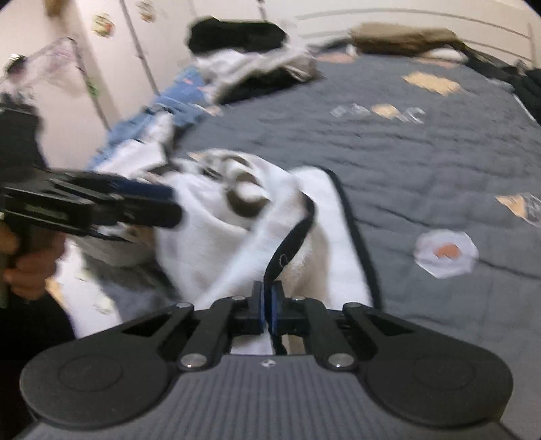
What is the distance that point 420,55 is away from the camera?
36.60 inches

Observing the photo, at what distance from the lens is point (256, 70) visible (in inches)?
27.56

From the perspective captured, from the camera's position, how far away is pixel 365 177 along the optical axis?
0.32m

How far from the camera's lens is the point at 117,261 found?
1.010 ft

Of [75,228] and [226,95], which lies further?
[226,95]

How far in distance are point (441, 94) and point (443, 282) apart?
633mm

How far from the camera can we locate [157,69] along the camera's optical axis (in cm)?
181.0

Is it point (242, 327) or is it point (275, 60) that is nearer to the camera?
point (242, 327)

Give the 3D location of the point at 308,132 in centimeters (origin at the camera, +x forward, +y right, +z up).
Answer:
(45.6, 7.8, 18.0)

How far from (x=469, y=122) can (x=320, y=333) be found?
1.880 ft

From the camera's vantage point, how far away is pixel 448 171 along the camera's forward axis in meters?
0.29

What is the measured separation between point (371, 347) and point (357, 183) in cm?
28.4

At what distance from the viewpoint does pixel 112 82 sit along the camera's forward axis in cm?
154.0

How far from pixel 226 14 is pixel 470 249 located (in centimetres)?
264.2

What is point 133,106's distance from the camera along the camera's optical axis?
69.69 inches

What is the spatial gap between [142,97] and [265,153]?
2020 millimetres

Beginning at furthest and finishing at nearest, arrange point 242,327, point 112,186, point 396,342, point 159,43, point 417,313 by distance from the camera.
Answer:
point 159,43 > point 112,186 > point 417,313 > point 242,327 > point 396,342

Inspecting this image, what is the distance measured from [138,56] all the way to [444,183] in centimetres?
237.6

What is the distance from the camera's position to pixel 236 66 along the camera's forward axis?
0.71m

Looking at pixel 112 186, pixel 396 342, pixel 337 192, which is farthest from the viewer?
pixel 337 192

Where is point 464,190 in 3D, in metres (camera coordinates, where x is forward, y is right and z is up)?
(0.251, 0.256, 0.047)

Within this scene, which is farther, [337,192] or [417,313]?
[337,192]

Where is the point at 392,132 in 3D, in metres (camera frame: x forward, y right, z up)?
(0.395, 0.227, 0.171)
